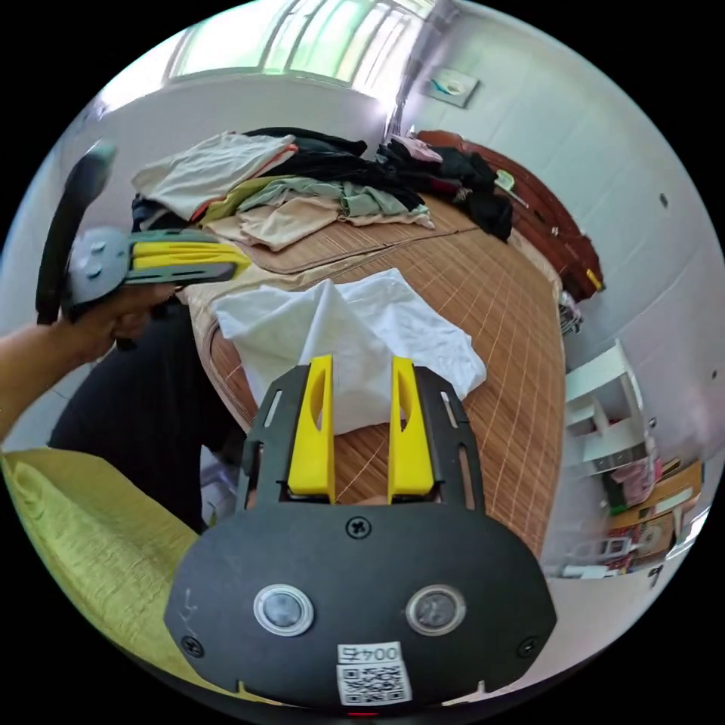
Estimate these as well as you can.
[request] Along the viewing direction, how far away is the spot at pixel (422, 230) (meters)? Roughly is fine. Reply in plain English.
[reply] The scene depth at the spot at pixel (422, 230) is 0.82m.
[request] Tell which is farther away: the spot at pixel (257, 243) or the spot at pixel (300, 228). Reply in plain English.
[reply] Comparing the spot at pixel (300, 228) and the spot at pixel (257, 243), the more distant object is the spot at pixel (300, 228).
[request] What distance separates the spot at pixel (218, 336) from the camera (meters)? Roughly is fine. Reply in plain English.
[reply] Seen from the camera, the spot at pixel (218, 336) lies at a depth of 0.31m.
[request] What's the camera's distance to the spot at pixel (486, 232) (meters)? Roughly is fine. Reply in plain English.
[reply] Looking through the camera, the spot at pixel (486, 232) is about 1.30m away.
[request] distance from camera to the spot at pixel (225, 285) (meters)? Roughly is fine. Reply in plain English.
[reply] The spot at pixel (225, 285) sits 0.34m from the camera.
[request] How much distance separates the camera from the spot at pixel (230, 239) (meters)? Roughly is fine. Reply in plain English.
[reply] The distance between the lens and the spot at pixel (230, 239) is 0.44m.
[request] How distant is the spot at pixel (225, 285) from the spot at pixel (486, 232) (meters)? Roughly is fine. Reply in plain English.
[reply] Going straight from the spot at pixel (486, 232) to the spot at pixel (225, 285) covers 1.80m.
